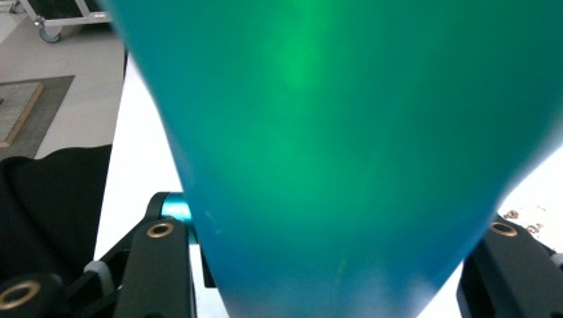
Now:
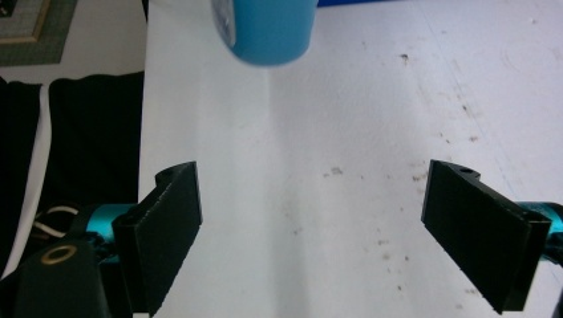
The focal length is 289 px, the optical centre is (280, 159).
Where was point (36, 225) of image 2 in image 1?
out of view
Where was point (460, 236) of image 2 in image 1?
on the gripper
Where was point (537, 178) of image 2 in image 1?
out of view
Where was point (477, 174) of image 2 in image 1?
on the gripper
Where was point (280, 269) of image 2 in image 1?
out of view
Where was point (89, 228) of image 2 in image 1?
on the gripper
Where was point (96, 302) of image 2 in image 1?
on the gripper
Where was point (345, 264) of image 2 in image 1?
out of view
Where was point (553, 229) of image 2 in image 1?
on the gripper
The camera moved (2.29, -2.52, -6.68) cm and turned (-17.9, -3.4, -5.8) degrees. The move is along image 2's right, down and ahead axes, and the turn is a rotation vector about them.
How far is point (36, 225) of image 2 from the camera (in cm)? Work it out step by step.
Match in image 1: out of view, so can't triangulate
Estimated depth ≈ 29.8 cm
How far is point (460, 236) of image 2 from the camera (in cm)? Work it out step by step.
Match in image 1: it moves with the camera, so can't triangulate
Estimated depth ≈ 8.6 cm
